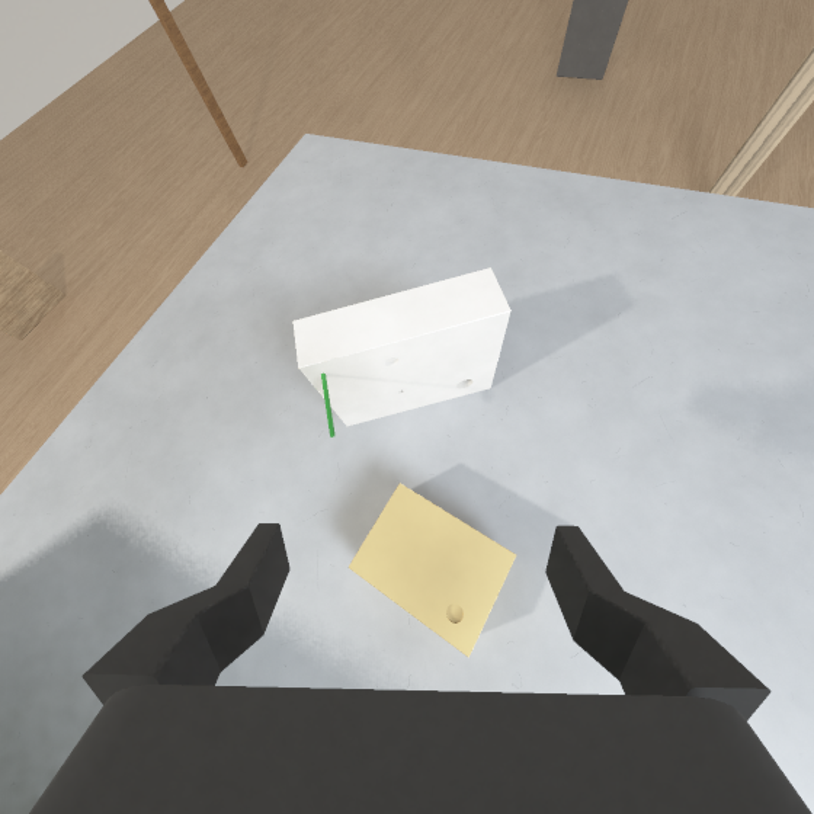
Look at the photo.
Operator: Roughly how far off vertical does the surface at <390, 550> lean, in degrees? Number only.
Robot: 90
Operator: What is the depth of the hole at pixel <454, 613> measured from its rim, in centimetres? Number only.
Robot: 0.3
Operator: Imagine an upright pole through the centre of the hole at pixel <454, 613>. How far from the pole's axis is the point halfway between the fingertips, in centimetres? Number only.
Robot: 4.8
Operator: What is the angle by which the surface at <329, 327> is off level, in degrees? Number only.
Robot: 0
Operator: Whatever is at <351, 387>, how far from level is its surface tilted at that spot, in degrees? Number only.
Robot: 90
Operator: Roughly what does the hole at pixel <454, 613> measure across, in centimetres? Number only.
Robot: 1.3
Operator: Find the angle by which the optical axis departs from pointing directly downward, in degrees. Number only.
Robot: 24
